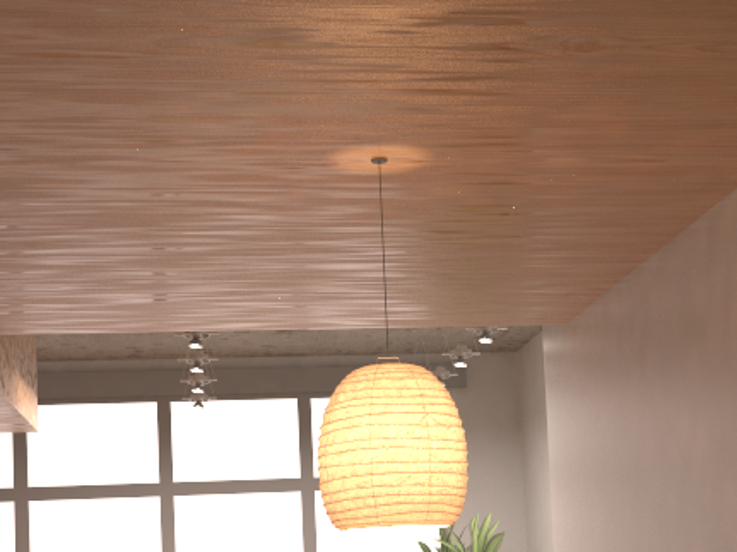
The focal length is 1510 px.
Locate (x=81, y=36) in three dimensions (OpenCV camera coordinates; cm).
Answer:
(-61, -50, 335)

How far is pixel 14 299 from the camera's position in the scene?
5974 millimetres

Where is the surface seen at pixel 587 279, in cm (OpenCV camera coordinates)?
(87, 1, 598)

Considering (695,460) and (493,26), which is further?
(695,460)

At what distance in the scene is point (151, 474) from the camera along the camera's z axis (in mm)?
10959

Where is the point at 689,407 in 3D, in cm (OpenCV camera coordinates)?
(111, 45, 515)

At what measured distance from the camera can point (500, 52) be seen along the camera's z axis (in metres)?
3.51

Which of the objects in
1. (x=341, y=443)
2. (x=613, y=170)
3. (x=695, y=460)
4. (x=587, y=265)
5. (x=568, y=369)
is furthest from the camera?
(x=568, y=369)

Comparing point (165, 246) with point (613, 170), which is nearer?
point (613, 170)

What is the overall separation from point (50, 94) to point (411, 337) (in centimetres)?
708

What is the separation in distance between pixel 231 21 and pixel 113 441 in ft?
26.4

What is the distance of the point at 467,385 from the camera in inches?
447

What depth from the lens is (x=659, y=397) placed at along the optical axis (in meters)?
5.50

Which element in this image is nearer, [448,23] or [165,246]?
[448,23]

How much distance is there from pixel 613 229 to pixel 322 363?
6.25m

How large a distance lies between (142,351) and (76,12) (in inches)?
303

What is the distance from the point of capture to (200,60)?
3.51m

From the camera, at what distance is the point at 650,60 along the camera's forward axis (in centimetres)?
359

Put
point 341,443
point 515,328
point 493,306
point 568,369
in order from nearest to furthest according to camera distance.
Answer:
1. point 341,443
2. point 493,306
3. point 568,369
4. point 515,328

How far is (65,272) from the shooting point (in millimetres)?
5540

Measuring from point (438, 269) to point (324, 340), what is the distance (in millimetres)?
5009

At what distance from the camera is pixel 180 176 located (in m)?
4.40

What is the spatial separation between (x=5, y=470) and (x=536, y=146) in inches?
296
